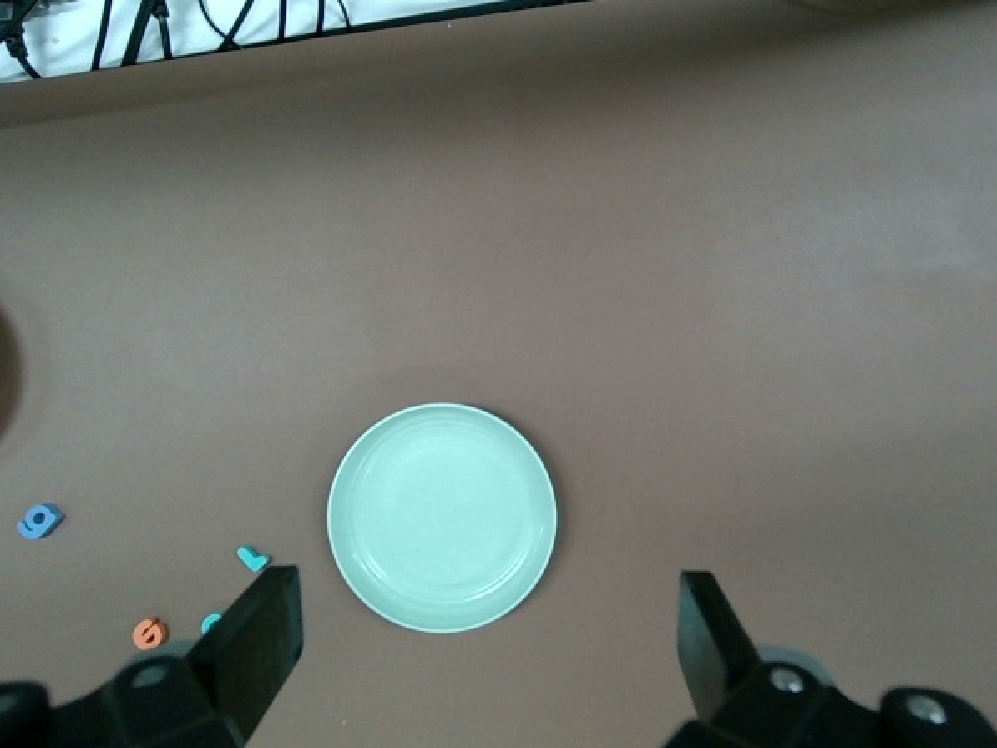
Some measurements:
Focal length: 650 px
The forward offset of the green plate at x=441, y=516 from the gripper's fingertips along the gripper's pointing direction is 16 inches.
Seen from the wrist camera, the green plate is offset from the fingertips by 3 inches left.
